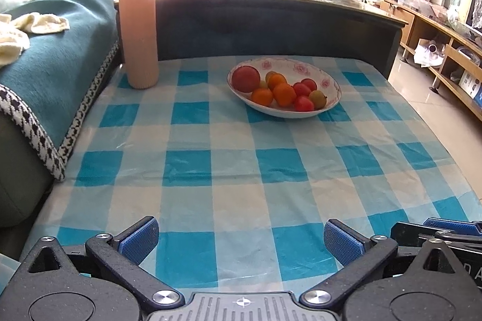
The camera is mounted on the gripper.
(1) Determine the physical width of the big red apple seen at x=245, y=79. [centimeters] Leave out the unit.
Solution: 4.3
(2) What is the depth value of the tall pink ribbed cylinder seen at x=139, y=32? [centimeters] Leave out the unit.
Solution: 33.7
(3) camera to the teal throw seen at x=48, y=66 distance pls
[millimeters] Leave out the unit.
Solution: 224
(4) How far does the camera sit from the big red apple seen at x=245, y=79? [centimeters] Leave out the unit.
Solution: 36.1
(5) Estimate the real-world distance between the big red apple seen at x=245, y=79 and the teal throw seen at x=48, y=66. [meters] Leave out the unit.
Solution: 0.271
